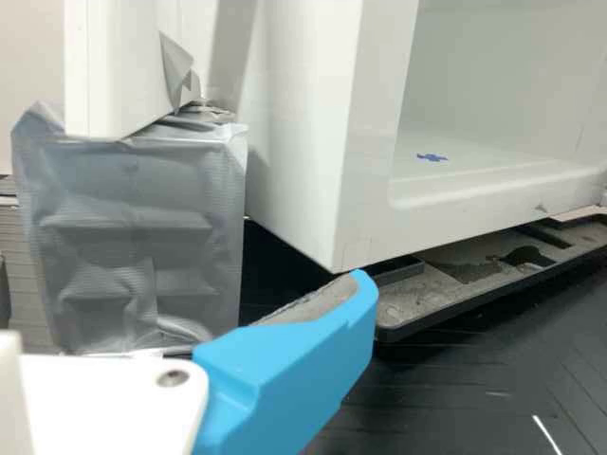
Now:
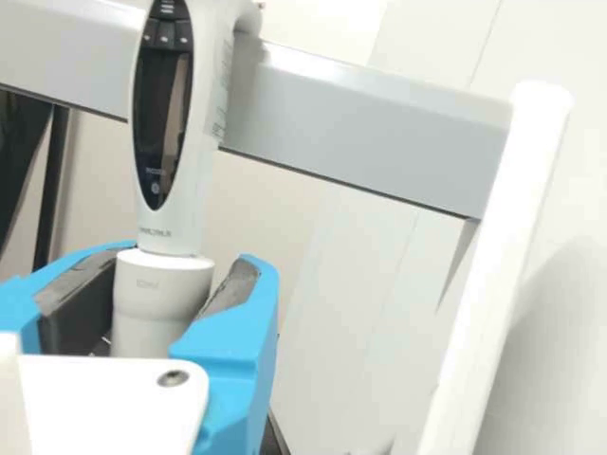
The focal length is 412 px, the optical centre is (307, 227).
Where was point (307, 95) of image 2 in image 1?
out of view
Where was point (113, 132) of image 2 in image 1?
out of view
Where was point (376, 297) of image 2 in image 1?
out of view
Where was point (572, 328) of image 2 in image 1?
out of view
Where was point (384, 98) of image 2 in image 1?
out of view
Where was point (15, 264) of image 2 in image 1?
out of view
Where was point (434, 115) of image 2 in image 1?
out of view
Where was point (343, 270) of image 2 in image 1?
out of view
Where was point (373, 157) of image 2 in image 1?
out of view
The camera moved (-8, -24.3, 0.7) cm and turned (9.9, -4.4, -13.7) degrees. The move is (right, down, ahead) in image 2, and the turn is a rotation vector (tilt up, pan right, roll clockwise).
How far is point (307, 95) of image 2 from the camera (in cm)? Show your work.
Same point in image 1: out of view, so can't triangulate
Depth ≈ 17.6 cm
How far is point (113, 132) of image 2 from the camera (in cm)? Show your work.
Same point in image 1: out of view, so can't triangulate
Depth ≈ 96.4 cm
